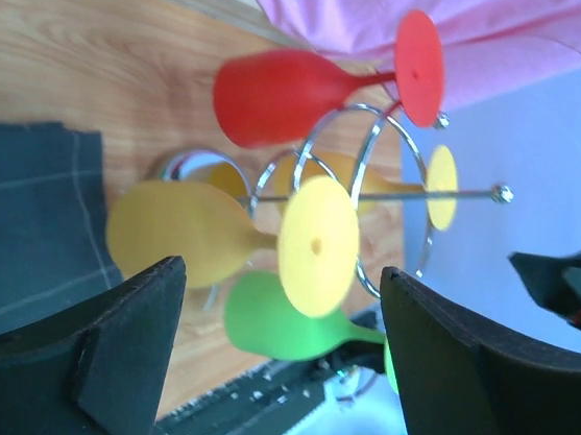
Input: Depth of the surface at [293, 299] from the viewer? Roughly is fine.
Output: It's roughly 8 in from the lens.
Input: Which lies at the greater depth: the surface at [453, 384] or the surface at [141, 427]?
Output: Looks like the surface at [141, 427].
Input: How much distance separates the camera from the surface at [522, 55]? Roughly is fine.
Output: I'd say 17 in.
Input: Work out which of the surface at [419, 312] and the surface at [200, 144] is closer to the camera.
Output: That would be the surface at [419, 312].
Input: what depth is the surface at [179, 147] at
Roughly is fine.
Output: Around 17 in.
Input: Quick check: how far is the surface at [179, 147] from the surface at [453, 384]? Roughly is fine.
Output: 16 in or so.
